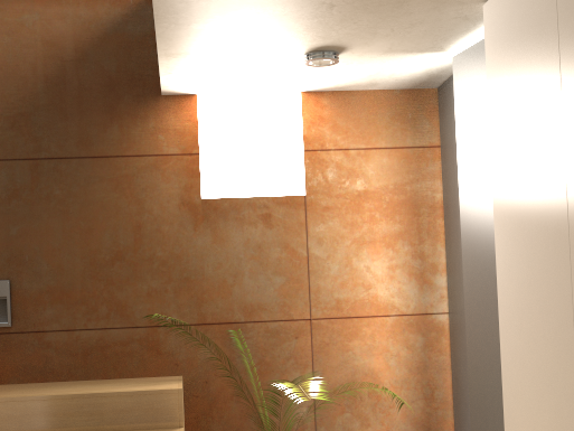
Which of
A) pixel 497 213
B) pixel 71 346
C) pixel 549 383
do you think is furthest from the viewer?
pixel 71 346

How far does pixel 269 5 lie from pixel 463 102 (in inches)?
49.4

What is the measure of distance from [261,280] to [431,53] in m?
1.58

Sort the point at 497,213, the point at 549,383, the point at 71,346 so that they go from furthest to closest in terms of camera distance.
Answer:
the point at 71,346 > the point at 497,213 > the point at 549,383

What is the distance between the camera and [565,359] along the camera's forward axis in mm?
3428

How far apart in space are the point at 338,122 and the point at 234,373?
1564mm

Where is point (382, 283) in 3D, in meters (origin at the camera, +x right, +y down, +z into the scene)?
(0.55, 0.40, 5.73)

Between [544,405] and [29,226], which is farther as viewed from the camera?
[29,226]

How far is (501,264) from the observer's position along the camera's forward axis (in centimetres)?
409

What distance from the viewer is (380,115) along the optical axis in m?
5.83

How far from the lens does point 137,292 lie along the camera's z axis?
5.58m

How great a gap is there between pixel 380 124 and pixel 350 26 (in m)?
1.36

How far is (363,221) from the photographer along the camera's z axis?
575cm

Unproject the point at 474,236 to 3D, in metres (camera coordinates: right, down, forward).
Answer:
(0.91, 0.10, 4.82)

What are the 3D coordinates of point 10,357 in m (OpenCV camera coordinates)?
(-1.54, 0.79, 5.47)

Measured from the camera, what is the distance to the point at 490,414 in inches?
184

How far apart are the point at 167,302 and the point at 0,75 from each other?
5.20ft

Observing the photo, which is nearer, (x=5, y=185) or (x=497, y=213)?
(x=497, y=213)

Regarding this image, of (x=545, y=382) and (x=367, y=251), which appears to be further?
(x=367, y=251)

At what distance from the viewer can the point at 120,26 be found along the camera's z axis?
5.72 m

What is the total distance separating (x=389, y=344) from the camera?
5698mm

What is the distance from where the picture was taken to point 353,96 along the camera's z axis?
5.82 metres

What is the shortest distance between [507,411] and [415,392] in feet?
5.43
